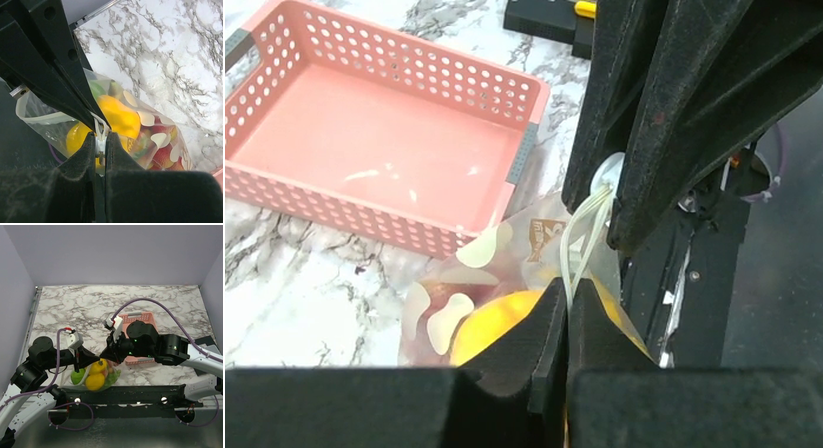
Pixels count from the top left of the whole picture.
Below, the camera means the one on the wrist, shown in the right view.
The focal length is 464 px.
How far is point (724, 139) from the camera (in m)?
0.129
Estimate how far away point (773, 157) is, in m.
0.652
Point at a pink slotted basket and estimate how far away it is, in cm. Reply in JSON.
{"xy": [367, 142], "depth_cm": 50.5}
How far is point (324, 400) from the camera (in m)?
0.032
